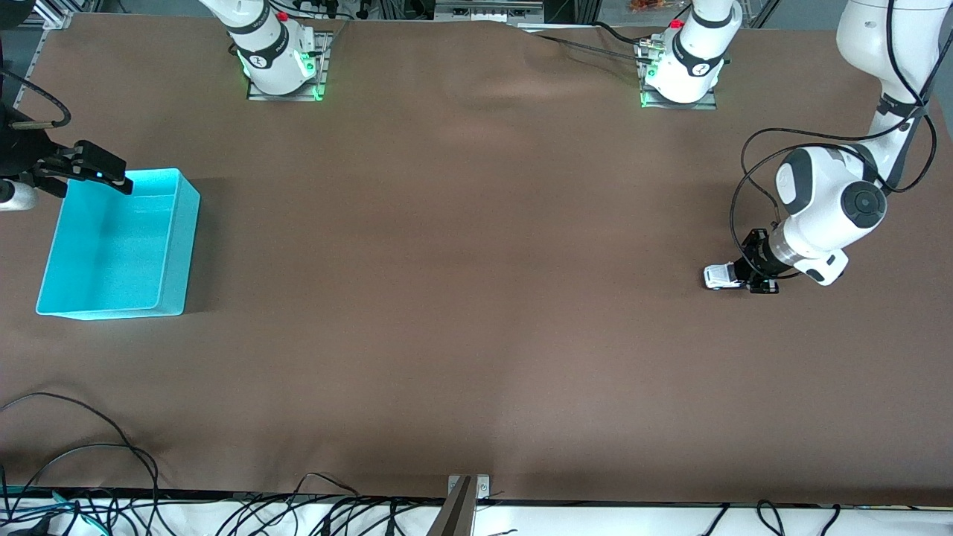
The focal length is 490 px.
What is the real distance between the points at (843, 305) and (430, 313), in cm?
91.8
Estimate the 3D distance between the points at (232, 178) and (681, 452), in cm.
118.3
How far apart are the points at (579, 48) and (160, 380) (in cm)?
128.2
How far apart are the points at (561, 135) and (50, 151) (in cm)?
97.8
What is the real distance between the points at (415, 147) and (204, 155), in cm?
52.4
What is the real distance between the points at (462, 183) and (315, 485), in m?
0.726
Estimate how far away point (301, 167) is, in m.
1.187
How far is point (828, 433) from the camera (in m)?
0.993
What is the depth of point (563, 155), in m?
1.193
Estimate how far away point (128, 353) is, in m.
1.046
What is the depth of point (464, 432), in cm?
99.3
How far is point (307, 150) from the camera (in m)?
1.198
